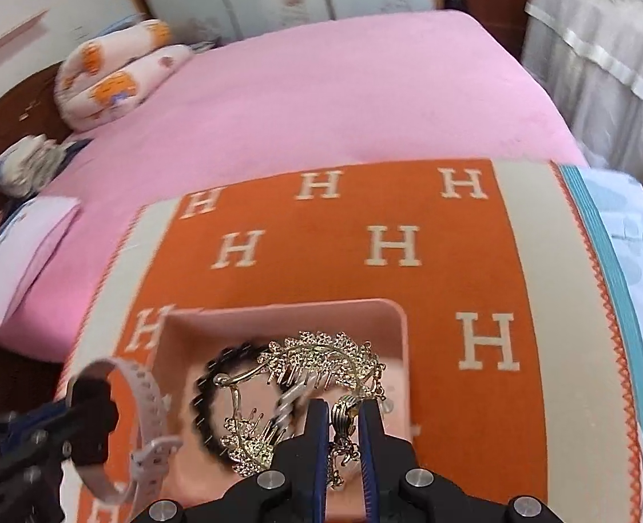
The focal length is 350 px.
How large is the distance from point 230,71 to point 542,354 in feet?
5.08

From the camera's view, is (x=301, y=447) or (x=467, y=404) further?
(x=467, y=404)

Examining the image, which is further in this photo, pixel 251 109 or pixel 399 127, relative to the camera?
pixel 251 109

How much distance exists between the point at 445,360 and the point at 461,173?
24.1 cm

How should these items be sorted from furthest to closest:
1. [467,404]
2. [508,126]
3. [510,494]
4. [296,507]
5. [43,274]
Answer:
[43,274] > [508,126] > [467,404] > [510,494] > [296,507]

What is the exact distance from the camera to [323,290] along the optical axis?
329mm

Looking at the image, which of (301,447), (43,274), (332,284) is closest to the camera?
(301,447)

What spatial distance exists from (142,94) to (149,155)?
97.2cm

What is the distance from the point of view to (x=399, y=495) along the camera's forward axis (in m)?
0.07

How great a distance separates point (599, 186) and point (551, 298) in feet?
0.71

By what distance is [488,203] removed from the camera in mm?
356

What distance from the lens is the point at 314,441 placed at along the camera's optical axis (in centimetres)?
9.1

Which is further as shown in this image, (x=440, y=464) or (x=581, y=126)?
(x=581, y=126)

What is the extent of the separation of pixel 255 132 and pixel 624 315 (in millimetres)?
851

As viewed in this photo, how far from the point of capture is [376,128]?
74.2 cm

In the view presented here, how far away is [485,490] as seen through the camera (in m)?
0.19

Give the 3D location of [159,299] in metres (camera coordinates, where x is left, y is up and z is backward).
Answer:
(0.185, -0.037, -0.372)

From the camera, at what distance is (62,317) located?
673 mm

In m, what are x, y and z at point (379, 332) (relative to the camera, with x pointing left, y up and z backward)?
(-0.044, -0.053, -0.259)

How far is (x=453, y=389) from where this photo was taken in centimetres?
24.5

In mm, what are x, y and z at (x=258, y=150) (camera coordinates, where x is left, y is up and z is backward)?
(148, 264, -791)

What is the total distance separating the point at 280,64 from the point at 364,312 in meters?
1.28

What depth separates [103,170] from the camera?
41.78 inches
